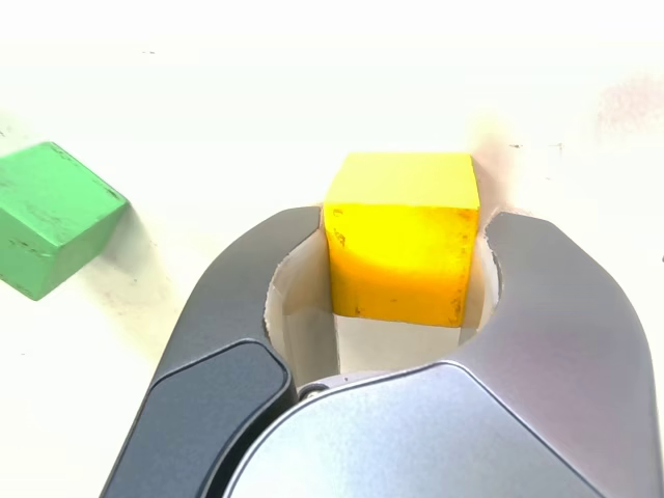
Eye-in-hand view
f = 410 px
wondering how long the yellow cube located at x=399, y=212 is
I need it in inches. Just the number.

2.1

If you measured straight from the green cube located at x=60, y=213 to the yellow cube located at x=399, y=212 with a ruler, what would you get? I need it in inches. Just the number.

5.1

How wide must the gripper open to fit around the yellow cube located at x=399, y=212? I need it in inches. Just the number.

1.5

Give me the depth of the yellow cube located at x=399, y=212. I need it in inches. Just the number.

4.0

